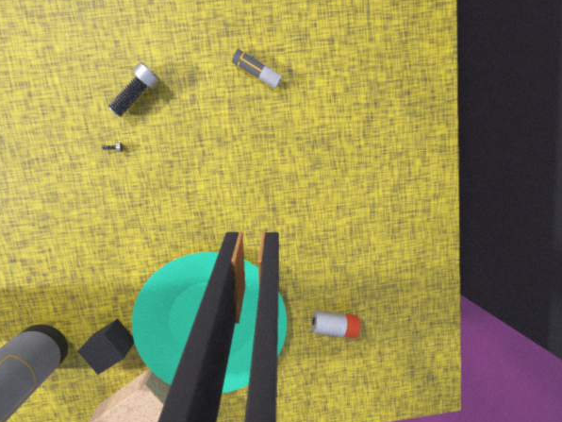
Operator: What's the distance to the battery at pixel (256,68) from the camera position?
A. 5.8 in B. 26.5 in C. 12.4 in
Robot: C
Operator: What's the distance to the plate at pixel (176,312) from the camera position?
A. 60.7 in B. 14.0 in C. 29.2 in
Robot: B
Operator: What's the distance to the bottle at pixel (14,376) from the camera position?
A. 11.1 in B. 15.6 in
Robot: A
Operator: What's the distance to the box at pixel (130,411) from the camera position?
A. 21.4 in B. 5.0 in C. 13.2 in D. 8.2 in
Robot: C
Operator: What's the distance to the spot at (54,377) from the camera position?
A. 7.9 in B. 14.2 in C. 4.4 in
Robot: B
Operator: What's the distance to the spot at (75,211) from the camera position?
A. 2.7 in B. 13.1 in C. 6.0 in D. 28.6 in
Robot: B
